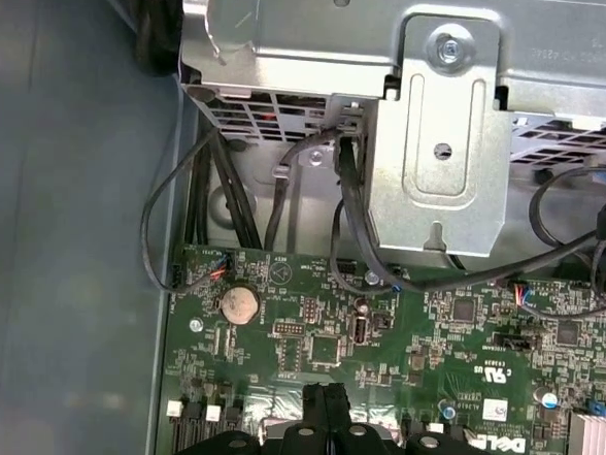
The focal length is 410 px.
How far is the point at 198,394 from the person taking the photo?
225 mm

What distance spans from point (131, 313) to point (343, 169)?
0.114m

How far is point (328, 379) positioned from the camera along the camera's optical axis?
22.5 centimetres

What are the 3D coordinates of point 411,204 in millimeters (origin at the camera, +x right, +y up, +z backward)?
(38, 8, -145)

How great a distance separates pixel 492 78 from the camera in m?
0.145

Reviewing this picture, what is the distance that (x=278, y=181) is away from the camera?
0.792 feet

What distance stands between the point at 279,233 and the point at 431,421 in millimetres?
134

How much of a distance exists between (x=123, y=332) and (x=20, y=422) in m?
0.065

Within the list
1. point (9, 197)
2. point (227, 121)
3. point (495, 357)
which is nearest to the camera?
point (9, 197)

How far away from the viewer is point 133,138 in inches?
6.65

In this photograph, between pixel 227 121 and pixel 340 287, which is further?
pixel 340 287

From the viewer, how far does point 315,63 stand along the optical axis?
5.82 inches

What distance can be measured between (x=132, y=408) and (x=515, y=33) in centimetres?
22.8

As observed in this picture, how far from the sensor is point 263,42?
0.481ft

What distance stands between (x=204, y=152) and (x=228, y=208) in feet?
0.118

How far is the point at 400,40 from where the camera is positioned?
0.481 ft

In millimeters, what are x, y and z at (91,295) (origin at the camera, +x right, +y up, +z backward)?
(-77, -25, -146)

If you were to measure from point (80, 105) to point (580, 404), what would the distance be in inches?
10.93

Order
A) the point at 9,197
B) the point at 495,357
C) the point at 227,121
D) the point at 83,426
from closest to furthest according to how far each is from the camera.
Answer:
the point at 9,197 < the point at 83,426 < the point at 227,121 < the point at 495,357

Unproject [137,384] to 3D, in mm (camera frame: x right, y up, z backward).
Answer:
(-81, -77, -198)

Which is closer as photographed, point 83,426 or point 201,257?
point 83,426

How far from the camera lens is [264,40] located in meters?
0.147

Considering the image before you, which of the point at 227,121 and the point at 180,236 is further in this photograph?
the point at 180,236
